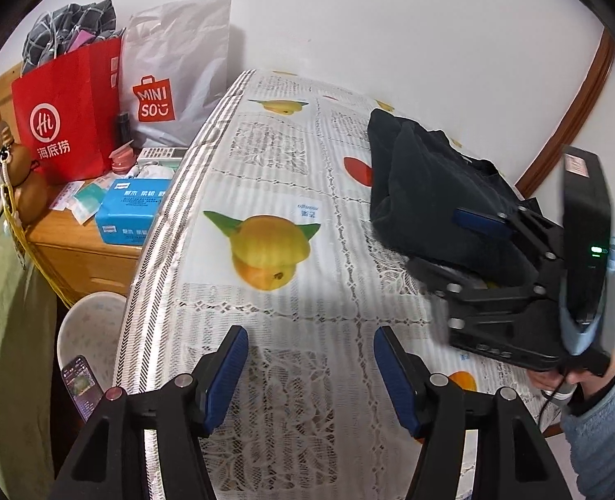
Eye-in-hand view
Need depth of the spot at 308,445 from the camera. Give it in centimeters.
About 9.7 cm

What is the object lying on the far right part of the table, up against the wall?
A piece of black fabric

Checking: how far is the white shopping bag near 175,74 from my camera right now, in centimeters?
About 32.7 cm

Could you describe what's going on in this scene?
A table with a fruit-patterned cover stands against a white wall, with a dark piece of fabric lying on it. Someone on the right is holding a black gripper device, and the jaws of another gripper show at the bottom. To the left are shopping bags, a box and other small items on a wooden surface.

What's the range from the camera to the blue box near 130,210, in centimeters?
About 27.6 cm

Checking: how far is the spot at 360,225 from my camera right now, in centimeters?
About 21.2 cm

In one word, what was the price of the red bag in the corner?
Unknown

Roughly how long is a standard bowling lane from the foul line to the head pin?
A standard bowling lane is about 60 feet, or roughly 18 meters, from the foul line to the head pin.

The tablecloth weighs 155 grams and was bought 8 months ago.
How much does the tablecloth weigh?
155 grams

